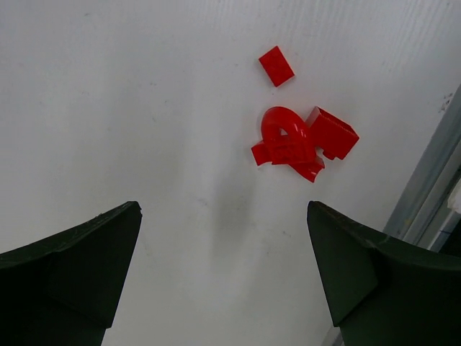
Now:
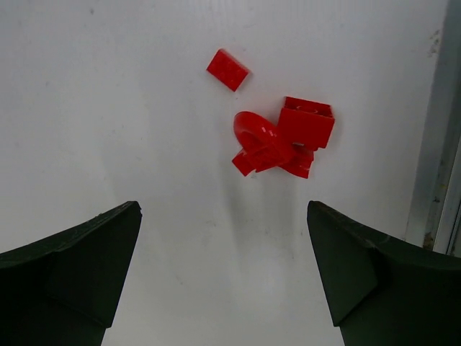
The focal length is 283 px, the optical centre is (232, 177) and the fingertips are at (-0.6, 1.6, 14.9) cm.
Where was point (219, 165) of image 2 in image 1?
[232, 149]
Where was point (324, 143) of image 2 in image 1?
[343, 154]
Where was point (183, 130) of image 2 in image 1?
[211, 107]
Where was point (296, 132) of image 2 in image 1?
[324, 138]
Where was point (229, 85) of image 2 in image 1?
[273, 80]
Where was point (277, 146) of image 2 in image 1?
[305, 145]
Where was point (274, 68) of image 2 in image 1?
[316, 79]
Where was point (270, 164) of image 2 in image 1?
[289, 160]
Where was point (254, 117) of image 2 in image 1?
[291, 114]
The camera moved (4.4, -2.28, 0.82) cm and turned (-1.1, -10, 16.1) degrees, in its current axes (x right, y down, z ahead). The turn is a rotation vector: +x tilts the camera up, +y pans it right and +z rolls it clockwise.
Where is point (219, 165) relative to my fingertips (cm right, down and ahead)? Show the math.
In image 1: (232, 149)
Lens distortion: small
Corrected for the turn = (232, 149) rotated by (1.1, 10, -16.1) degrees = (273, 137)
Parallax in x = 273 - 219 = 54 px
Pixels from centre = 273 - 232 = 41 px
Depth = (focal length * move right - pixels from centre * move ahead) / parallax = (283 * 4.4 - 41 * 0.82) / 54 = (1245.2 - 33.62) / 54 = 1211.58 / 54 = 22.4 cm
Right of the camera = (x - centre x) * depth / focal length = (219 - 232) * 22.4 / 283 = -1.0 cm
Down from the camera = (y - centre y) * depth / focal length = (165 - 177) * 22.4 / 283 = -0.9 cm
From the fingertips = (right, down, depth) - fingertips = (-1.0, -0.9, 22.4) - (-0.6, 1.6, 14.9) = (-0.4, -2.5, 7.5) cm
Would closing now pinch that exact spot? no
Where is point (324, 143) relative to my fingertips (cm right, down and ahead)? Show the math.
In image 1: (343, 154)
Lens distortion: small
Corrected for the turn = (343, 154) rotated by (1.1, 10, -16.1) degrees = (392, 106)
Parallax in x = 392 - 324 = 68 px
Pixels from centre = 392 - 232 = 160 px
Depth = (focal length * move right - pixels from centre * move ahead) / parallax = (283 * 4.4 - 160 * 0.82) / 68 = (1245.2 - 131.2) / 68 = 1114 / 68 = 16.4 cm
Right of the camera = (x - centre x) * depth / focal length = (324 - 232) * 16.4 / 283 = 5.3 cm
Down from the camera = (y - centre y) * depth / focal length = (143 - 177) * 16.4 / 283 = -2.0 cm
From the fingertips = (right, down, depth) - fingertips = (5.3, -2.0, 16.4) - (-0.6, 1.6, 14.9) = (5.9, -3.6, 1.5) cm
Would closing now pinch that exact spot? no
